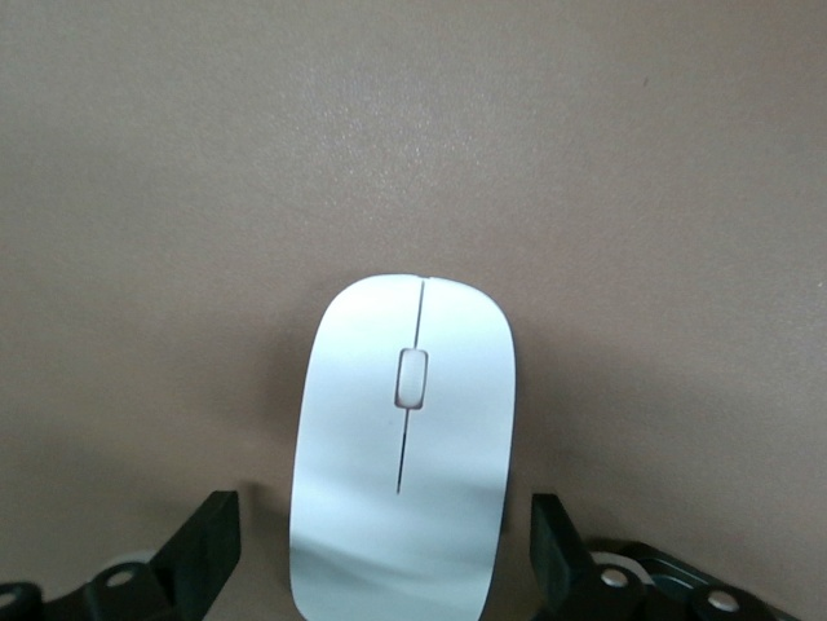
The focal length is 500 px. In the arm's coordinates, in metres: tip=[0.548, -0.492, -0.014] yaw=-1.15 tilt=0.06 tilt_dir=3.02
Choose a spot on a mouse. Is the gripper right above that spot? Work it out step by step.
Mouse: at (403, 458)
Spot straight below the gripper: (386, 505)
Offset right in the picture ≈ 0.008 m
Offset up in the picture ≈ 0.027 m
Picture right, in the arm's axes = (cos(yaw), sin(yaw)) = (cos(-1.15), sin(-1.15)) = (0.408, -0.913)
Picture up, in the arm's axes = (-sin(yaw), cos(yaw)) = (0.913, 0.408)
Move = offset right · picture right + offset up · picture up = 0.008 · (0.408, -0.913) + 0.027 · (0.913, 0.408) = (0.028, 0.004) m
New position = tip + move = (0.548, -0.492) + (0.028, 0.004) = (0.576, -0.488) m
Distance to move = √(0.028² + 0.004²) = 0.028 m
Lined up (within 0.02 m)? 0.028 ≥ 0.02, so no
